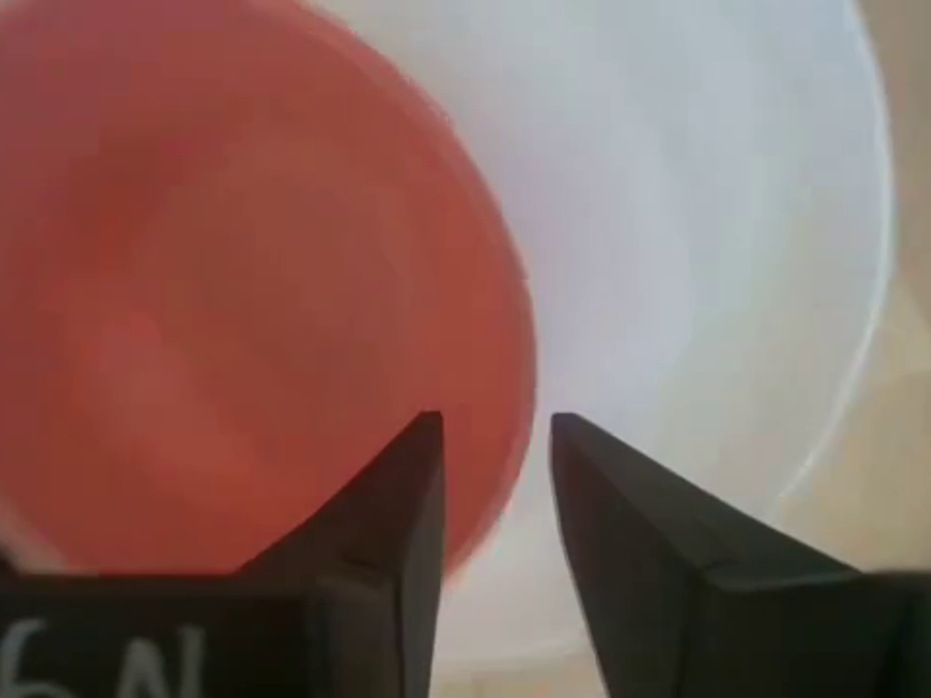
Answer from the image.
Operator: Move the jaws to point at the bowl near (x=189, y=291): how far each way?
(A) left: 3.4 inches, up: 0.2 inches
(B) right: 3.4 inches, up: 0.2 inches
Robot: A
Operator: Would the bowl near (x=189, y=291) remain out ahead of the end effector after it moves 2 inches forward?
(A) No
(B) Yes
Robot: B
